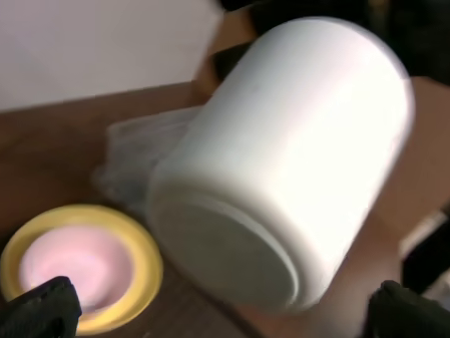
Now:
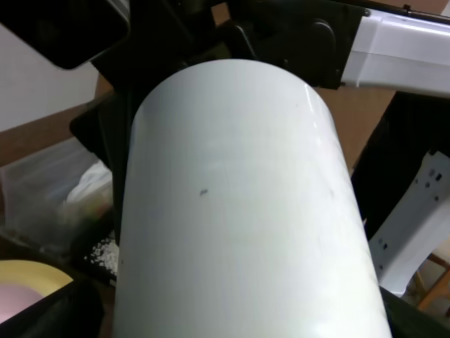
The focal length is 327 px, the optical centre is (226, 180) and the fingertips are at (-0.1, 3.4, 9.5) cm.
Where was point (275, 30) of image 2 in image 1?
[431, 21]
